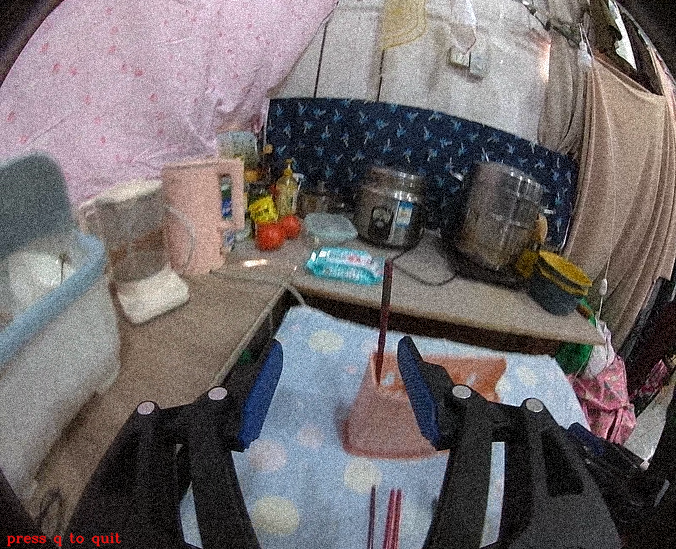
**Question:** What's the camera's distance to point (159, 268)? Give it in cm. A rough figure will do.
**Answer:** About 41 cm

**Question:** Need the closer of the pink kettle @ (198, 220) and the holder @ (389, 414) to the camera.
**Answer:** The holder

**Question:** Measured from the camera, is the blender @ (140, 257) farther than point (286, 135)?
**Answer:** No

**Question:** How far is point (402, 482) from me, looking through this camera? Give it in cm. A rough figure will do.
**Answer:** About 24 cm

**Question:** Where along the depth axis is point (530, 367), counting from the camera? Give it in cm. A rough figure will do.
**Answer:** About 45 cm

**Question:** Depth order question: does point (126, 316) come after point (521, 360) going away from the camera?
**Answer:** No

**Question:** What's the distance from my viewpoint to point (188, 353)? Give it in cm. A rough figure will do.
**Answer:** About 33 cm

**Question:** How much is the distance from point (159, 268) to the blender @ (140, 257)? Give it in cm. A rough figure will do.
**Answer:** About 5 cm

